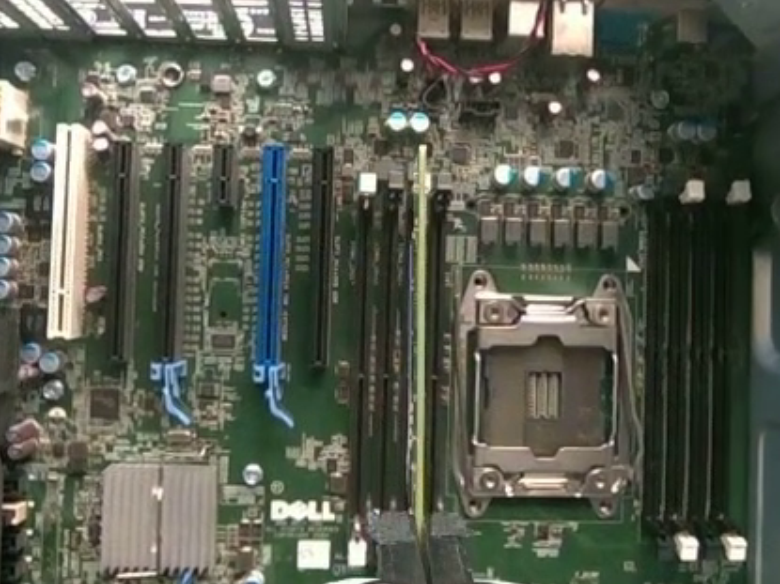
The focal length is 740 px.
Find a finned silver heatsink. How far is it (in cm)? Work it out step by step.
Position in the image: (160, 517)
Opposite edges: (102, 518), (215, 518)
Size in the image = 215 − 102 = 113 px
Real size ≈ 4.4 cm
Depth = focal length × real size / size in the image = 740 × 4.4 / 113 = 28.8 cm
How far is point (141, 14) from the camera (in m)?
0.282
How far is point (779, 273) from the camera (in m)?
0.311
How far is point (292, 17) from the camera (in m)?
0.279
